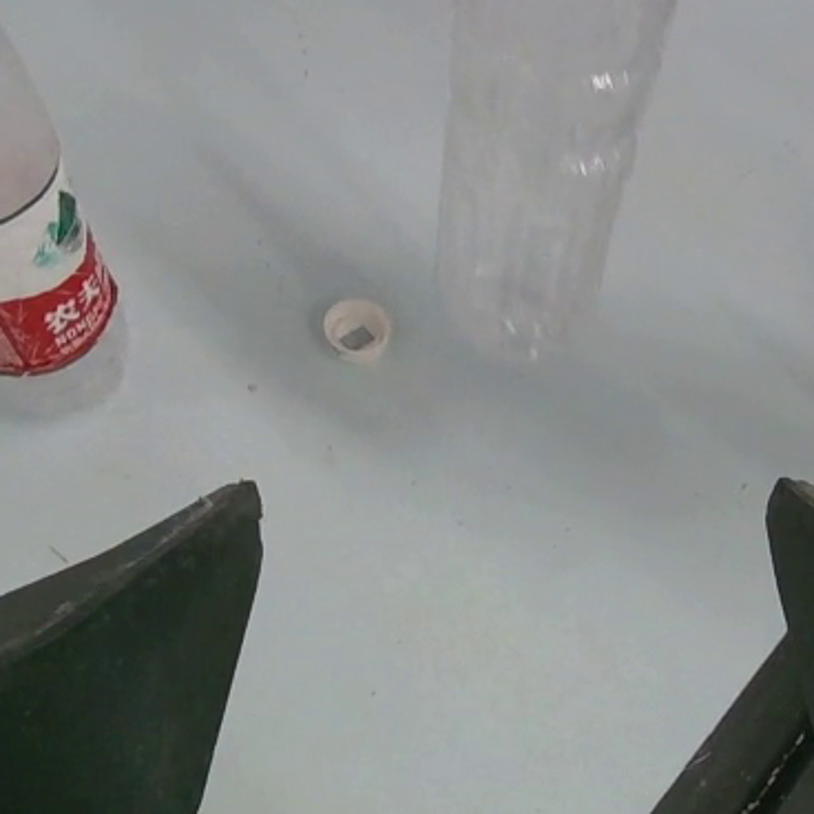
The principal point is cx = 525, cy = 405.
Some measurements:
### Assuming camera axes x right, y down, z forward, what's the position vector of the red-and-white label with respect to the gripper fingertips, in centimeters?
(-17.2, -5.6, 14.7)

